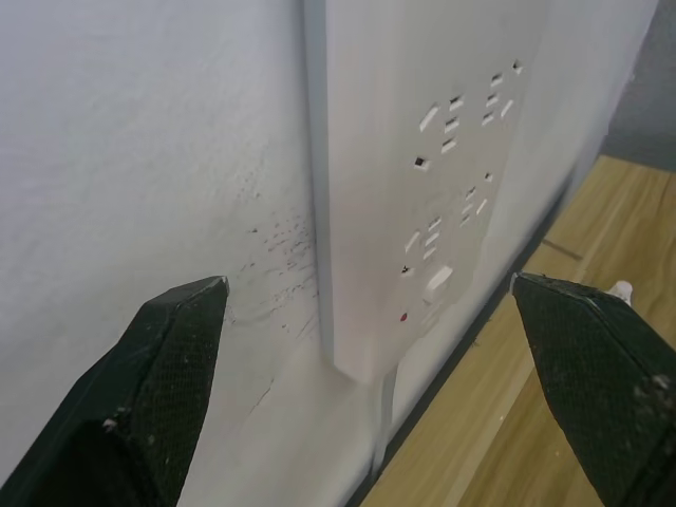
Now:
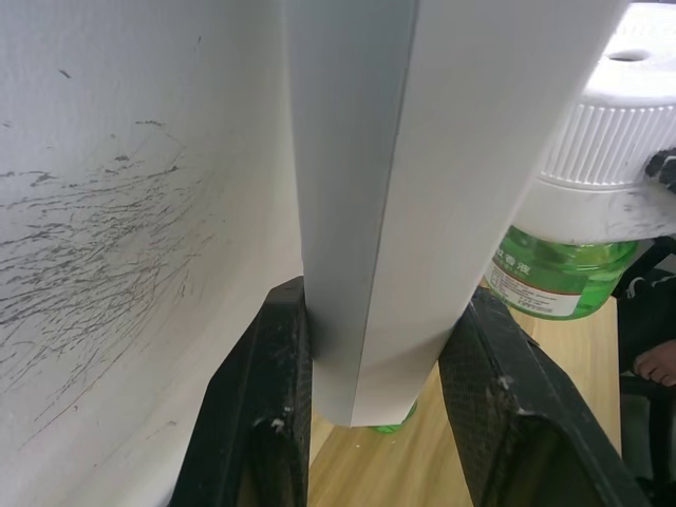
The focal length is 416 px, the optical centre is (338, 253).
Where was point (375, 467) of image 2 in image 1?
hidden
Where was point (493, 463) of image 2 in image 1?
on the gripper
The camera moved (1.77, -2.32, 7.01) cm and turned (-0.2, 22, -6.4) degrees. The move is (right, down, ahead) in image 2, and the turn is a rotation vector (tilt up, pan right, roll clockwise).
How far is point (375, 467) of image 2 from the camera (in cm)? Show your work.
In image 1: hidden, so can't triangulate
Depth by eye ≈ 29.8 cm
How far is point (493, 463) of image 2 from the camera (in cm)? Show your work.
In image 1: it moves with the camera, so can't triangulate
Depth by eye ≈ 6.2 cm
